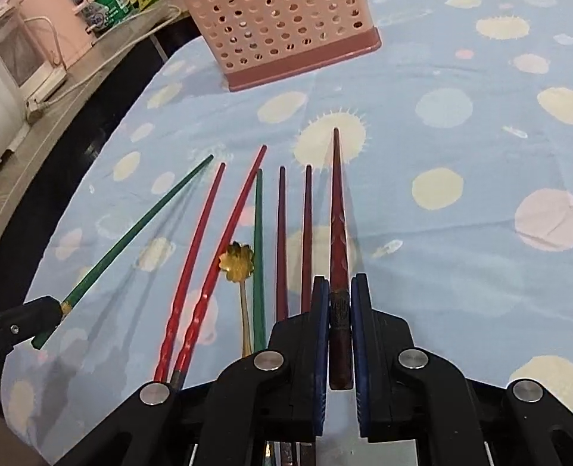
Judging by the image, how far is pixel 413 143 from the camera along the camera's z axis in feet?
0.85

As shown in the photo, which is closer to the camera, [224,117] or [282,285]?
[282,285]

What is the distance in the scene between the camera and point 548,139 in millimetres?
210

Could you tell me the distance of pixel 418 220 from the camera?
0.22 metres

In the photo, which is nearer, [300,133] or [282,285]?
[282,285]

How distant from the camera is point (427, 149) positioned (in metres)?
0.25

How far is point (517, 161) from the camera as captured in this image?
212 millimetres

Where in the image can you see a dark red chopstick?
[337, 214]

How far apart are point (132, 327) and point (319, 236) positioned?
16.6 cm

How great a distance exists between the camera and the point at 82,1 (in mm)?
641

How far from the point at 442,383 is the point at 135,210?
34.9 cm

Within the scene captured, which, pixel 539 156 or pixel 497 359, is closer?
pixel 497 359

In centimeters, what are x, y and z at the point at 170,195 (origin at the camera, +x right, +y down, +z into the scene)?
(-11.0, -3.4, 33.7)

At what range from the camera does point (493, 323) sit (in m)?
0.17

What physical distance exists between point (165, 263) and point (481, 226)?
9.39 inches

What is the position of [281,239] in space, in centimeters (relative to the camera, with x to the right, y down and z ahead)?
(-0.4, 0.5, 25.8)

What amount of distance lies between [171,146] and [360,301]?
0.35 metres

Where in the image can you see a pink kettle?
(53, 5)

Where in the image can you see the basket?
(279, 23)

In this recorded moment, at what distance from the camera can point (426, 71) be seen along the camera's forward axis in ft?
0.99
